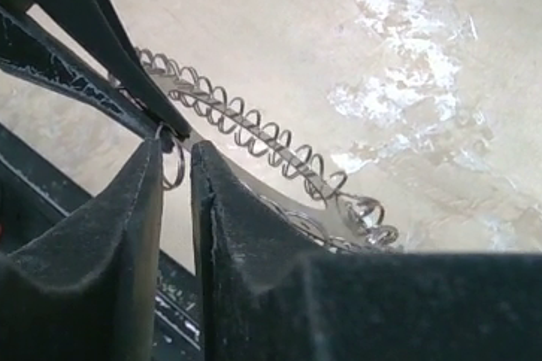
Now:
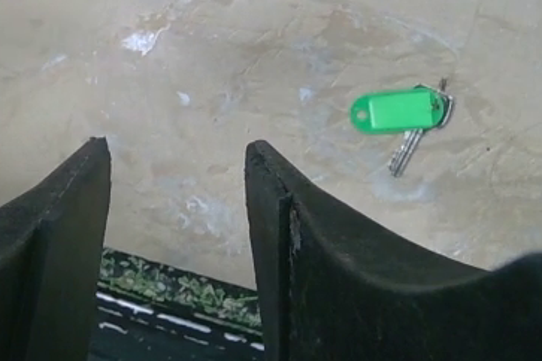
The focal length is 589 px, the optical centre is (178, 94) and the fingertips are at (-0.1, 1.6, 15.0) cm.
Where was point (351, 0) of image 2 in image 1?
out of view
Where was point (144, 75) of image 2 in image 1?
[339, 189]
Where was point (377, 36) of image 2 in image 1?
out of view
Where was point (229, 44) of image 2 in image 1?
[425, 195]
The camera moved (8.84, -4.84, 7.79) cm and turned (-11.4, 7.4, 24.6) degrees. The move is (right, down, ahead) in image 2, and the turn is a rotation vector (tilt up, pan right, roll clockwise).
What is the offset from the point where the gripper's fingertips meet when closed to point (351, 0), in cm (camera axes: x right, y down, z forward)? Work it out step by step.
Match in image 1: out of view, so can't triangulate
Depth: about 33.3 cm
Right of the camera = (x - centre x) * depth / focal length = (351 - 178) * 33.3 / 589 = 9.8 cm
Down from the camera = (y - centre y) * depth / focal length = (0 - 94) * 33.3 / 589 = -5.3 cm
From the fingertips = (right, down, depth) - fingertips = (9.8, -5.3, 33.3) - (-0.1, 1.6, 15.0) = (9.9, -6.9, 18.3) cm
Is that point where the fingertips would close? no
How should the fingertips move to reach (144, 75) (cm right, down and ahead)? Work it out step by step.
Match in image 1: (339, 189)
Lens distortion: small
Without the rotation = (339, 189) rotated by (11.4, -7.4, -24.6) degrees = (261, 16)
Parallax in x = 261 - 144 = 117 px
Pixels from centre = 261 - 178 = 83 px
Depth = (focal length * move right - pixels from centre * move ahead) / parallax = (589 * 8.84 - 83 * 7.79) / 117 = (5206.76 - 646.57) / 117 = 4560.19 / 117 = 39.0 cm
Right of the camera = (x - centre x) * depth / focal length = (144 - 178) * 39.0 / 589 = -2.3 cm
Down from the camera = (y - centre y) * depth / focal length = (75 - 94) * 39.0 / 589 = -1.3 cm
From the fingertips = (right, down, depth) - fingertips = (-2.3, -1.3, 39.0) - (-0.1, 1.6, 15.0) = (-2.2, -2.9, 24.0) cm
Is that point where the fingertips would close? no
